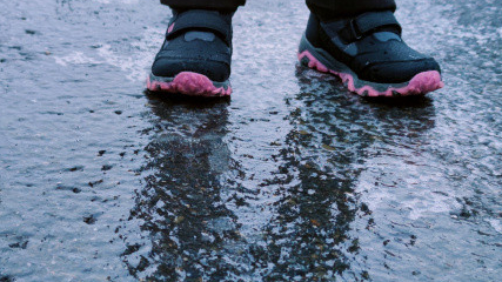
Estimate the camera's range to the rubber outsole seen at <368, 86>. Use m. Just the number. 1.347
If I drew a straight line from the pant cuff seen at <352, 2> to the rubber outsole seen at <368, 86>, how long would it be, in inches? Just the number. 5.0
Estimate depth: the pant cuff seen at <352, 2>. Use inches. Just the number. 55.5
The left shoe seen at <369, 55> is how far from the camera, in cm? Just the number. 135.1
